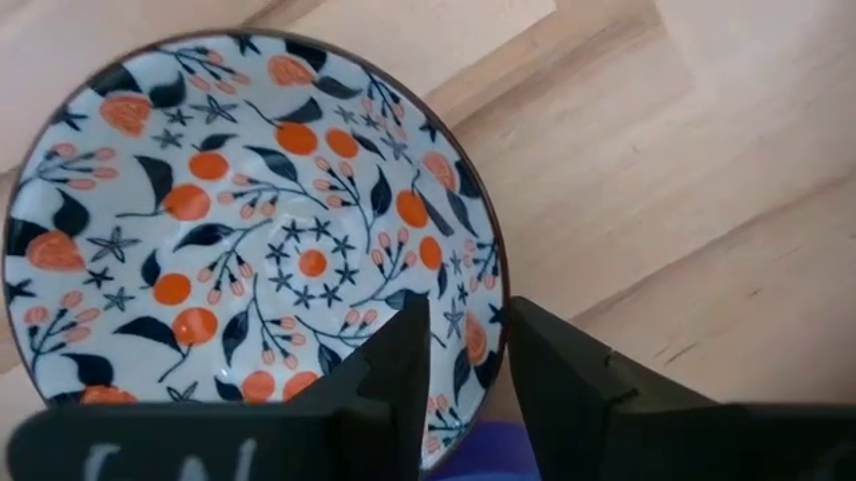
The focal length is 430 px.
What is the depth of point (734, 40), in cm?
13.4
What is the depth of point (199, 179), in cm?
12.4
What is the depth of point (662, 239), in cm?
14.7
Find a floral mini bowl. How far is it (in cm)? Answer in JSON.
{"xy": [250, 195], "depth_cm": 13.3}
